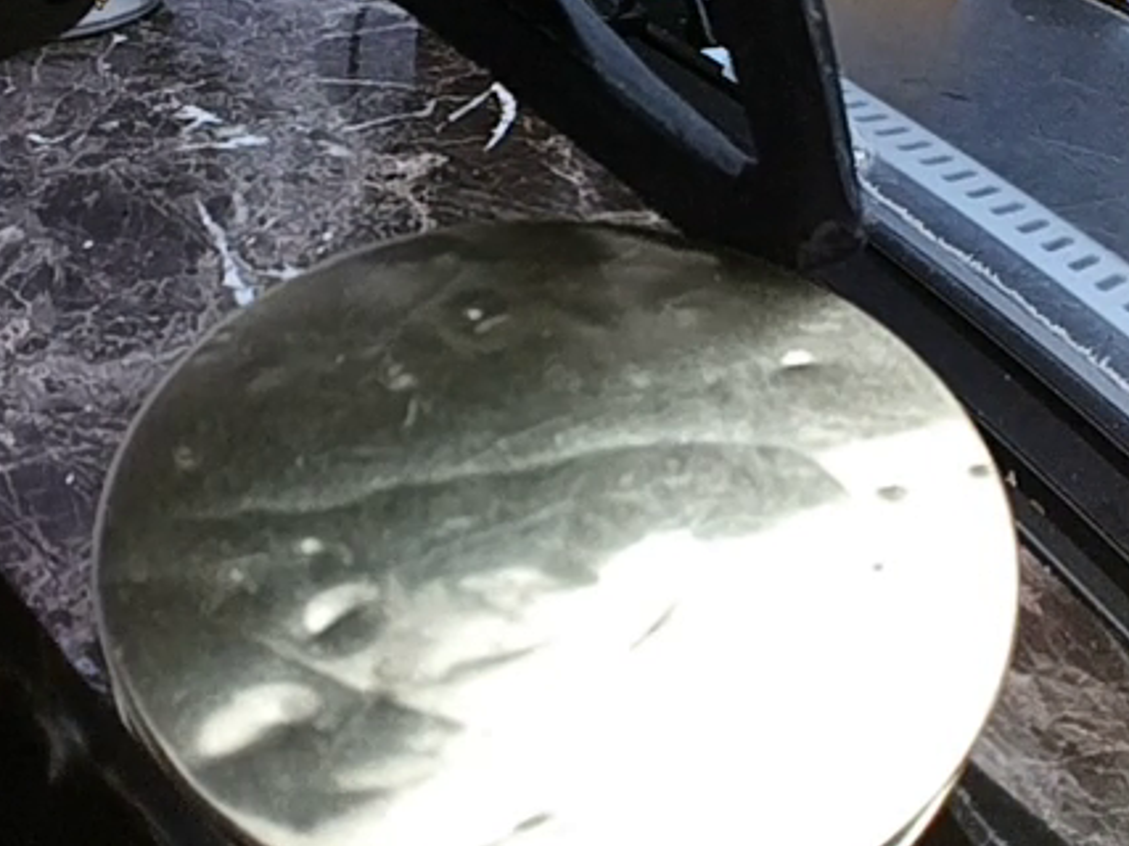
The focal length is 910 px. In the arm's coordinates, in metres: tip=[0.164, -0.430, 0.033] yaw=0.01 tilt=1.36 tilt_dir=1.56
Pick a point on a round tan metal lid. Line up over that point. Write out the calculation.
Round tan metal lid: at (559, 569)
Spot straight below the gripper: (556, 789)
Offset right in the picture ≈ -0.004 m
Offset up in the picture ≈ 0.000 m
Picture right, in the arm's axes = (cos(yaw), sin(yaw)) = (cos(0.01), sin(0.01)) = (1.000, 0.010)
Picture up, in the arm's axes = (-sin(yaw), cos(yaw)) = (-0.010, 1.000)
Move = offset right * picture right + offset up * picture up = -0.004 * (1.000, 0.010) + 0.000 * (-0.010, 1.000) = (-0.004, 0.000) m
Goal = tip + move = (0.164, -0.430) + (-0.004, 0.000) = (0.160, -0.430) m
Distance to move = sqrt((-0.004)^2 + 0.000^2) = 0.004 m
Already lined up (within 0.02 m)? 0.004 < 0.02, so yes
